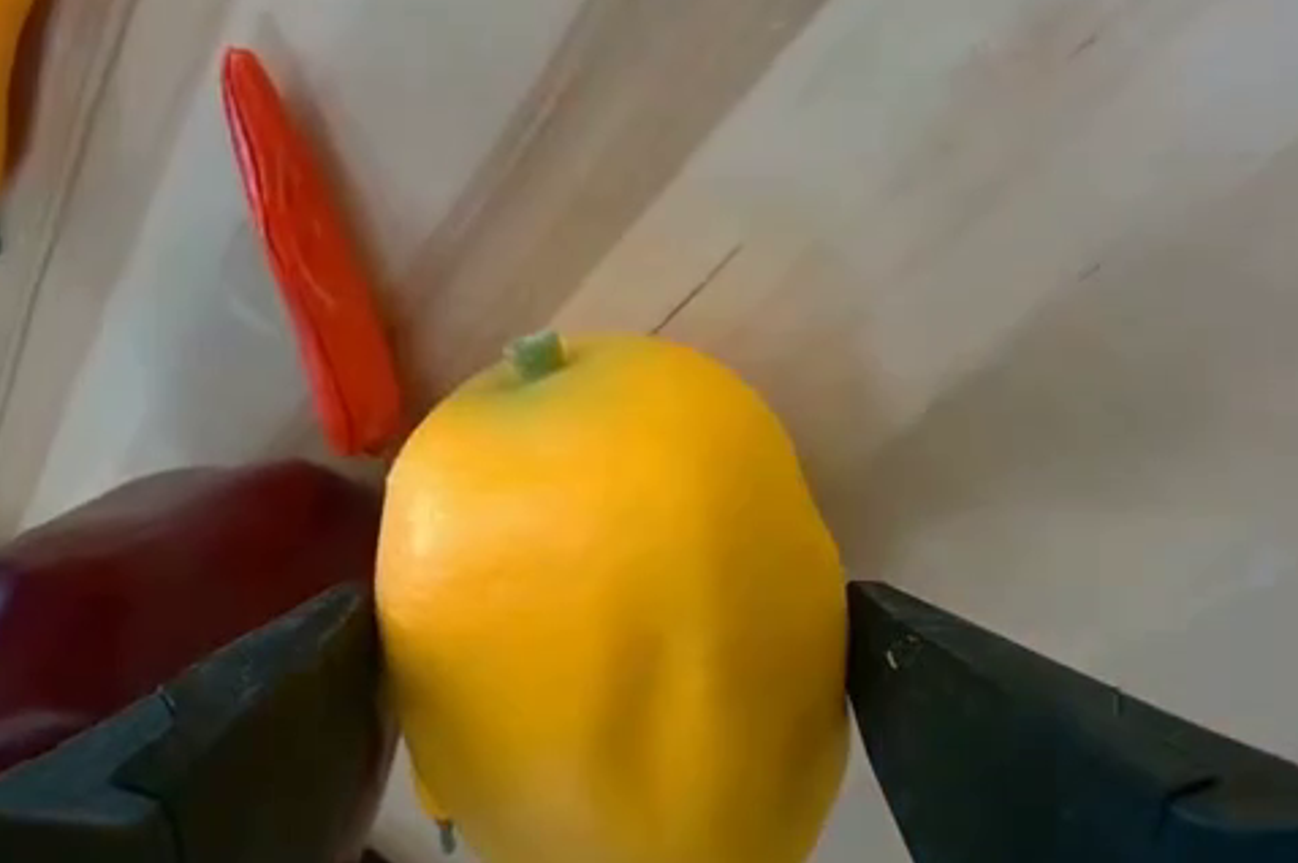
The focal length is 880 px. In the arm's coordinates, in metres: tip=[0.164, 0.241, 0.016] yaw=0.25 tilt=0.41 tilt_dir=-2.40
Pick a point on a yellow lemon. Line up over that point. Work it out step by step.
Yellow lemon: at (612, 630)
Where the gripper would land: (622, 628)
Gap right in the picture ≈ 0.005 m
Gap up in the picture ≈ 0.018 m
Picture right, in the arm's axes = (cos(yaw), sin(yaw)) = (cos(0.25), sin(0.25)) = (0.969, 0.247)
Picture up, in the arm's axes = (-sin(yaw), cos(yaw)) = (-0.247, 0.969)
Move = gap right · picture right + gap up · picture up = 0.005 · (0.969, 0.247) + 0.018 · (-0.247, 0.969) = (0.000, 0.019) m
Target = tip + move = (0.164, 0.241) + (0.000, 0.019) = (0.164, 0.260) m
Length of the move = √(0.000² + 0.019²) = 0.019 m
Already lined up (within 0.02 m)? 0.019 < 0.02, so yes
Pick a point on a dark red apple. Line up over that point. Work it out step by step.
Dark red apple: at (74, 630)
Where the gripper would land: (622, 628)
Gap right in the picture ≈ -0.060 m
Gap up in the picture ≈ 0.004 m
Picture right, in the arm's axes = (cos(yaw), sin(yaw)) = (cos(0.25), sin(0.25)) = (0.969, 0.247)
Picture up, in the arm's axes = (-sin(yaw), cos(yaw)) = (-0.247, 0.969)
Move = gap right · picture right + gap up · picture up = -0.060 · (0.969, 0.247) + 0.004 · (-0.247, 0.969) = (-0.059, -0.011) m
Target = tip + move = (0.164, 0.241) + (-0.059, -0.011) = (0.105, 0.230) m
Length of the move = √((-0.059)² + (-0.011)²) = 0.060 m
Already lined up (within 0.02 m)? 0.060 ≥ 0.02, so no
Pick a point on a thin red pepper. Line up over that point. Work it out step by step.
Thin red pepper: at (313, 251)
Where the gripper would land: (622, 628)
Gap right in the picture ≈ -0.049 m
Gap up in the picture ≈ 0.038 m
Picture right, in the arm's axes = (cos(yaw), sin(yaw)) = (cos(0.25), sin(0.25)) = (0.969, 0.247)
Picture up, in the arm's axes = (-sin(yaw), cos(yaw)) = (-0.247, 0.969)
Move = gap right · picture right + gap up · picture up = -0.049 · (0.969, 0.247) + 0.038 · (-0.247, 0.969) = (-0.057, 0.025) m
Target = tip + move = (0.164, 0.241) + (-0.057, 0.025) = (0.107, 0.266) m
Length of the move = √((-0.057)² + 0.025²) = 0.062 m
Already lined up (within 0.02 m)? 0.062 ≥ 0.02, so no
